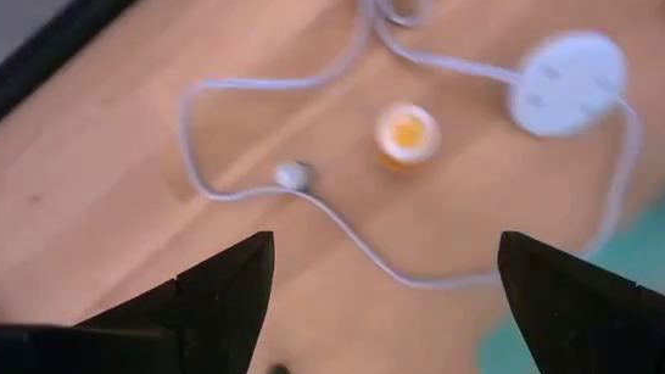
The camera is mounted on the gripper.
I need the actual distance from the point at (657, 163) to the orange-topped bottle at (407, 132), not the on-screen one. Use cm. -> approx 20.5 centimetres
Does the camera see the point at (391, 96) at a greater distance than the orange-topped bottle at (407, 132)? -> Yep.
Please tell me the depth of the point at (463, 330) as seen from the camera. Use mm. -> Its depth is about 277 millimetres.
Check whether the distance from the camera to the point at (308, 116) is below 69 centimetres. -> Yep.
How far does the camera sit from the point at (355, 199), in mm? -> Looks like 284 millimetres.
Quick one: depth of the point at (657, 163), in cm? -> Roughly 26.5 centimetres.
